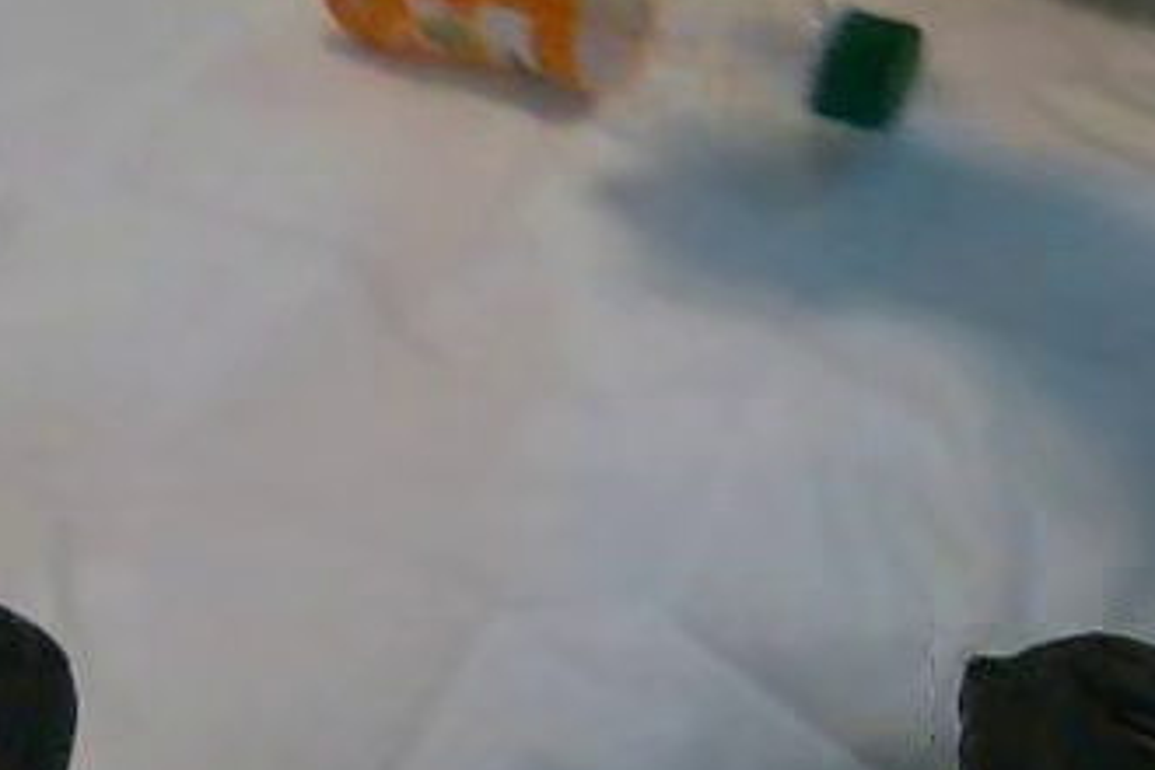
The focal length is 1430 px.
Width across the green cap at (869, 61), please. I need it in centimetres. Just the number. 2.5
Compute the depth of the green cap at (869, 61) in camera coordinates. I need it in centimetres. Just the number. 36.9
